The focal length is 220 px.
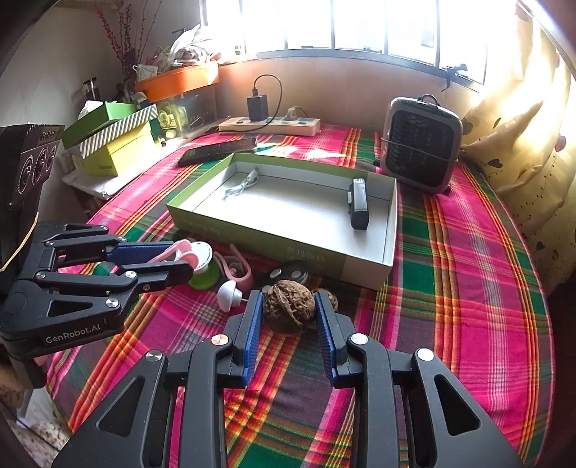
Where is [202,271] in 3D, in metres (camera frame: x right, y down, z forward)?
(-0.070, 0.025, 0.174)

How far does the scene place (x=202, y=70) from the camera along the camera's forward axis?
458mm

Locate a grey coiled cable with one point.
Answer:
(241, 187)

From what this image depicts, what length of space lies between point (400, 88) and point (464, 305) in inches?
20.51

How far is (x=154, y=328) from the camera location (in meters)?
0.162

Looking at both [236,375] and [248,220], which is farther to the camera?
[248,220]

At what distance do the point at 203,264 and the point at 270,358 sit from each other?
0.092 meters

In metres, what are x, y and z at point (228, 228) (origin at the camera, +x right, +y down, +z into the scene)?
(-0.055, -0.013, 0.203)

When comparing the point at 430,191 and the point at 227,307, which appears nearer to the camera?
the point at 227,307

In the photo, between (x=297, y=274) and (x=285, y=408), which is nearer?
(x=285, y=408)

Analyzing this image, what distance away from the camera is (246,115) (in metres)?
0.634

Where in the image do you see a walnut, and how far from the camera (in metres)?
(288, 306), 0.105 metres

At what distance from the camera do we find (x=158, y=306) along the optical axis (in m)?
0.178

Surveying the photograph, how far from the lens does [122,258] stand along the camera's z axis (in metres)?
0.129

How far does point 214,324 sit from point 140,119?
1.681 ft

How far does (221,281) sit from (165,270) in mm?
74

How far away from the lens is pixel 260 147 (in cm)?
41.6

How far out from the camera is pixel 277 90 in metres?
0.545

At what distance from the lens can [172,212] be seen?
0.751 feet
